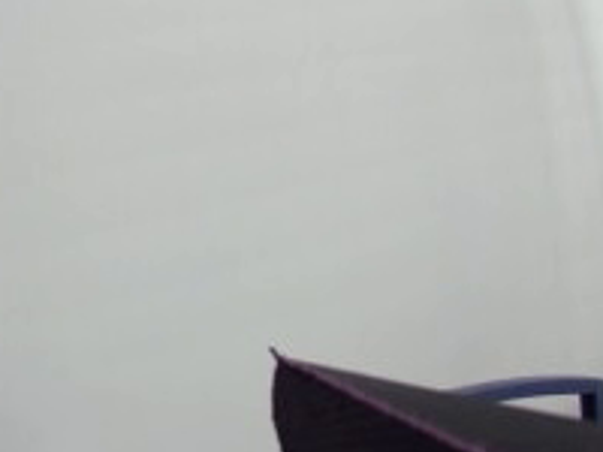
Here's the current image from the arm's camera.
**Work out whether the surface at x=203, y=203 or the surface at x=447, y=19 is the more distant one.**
the surface at x=447, y=19

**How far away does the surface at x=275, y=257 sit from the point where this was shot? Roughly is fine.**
approximately 34 inches

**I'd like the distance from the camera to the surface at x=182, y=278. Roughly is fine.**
approximately 32 inches

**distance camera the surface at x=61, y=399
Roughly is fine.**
approximately 30 inches

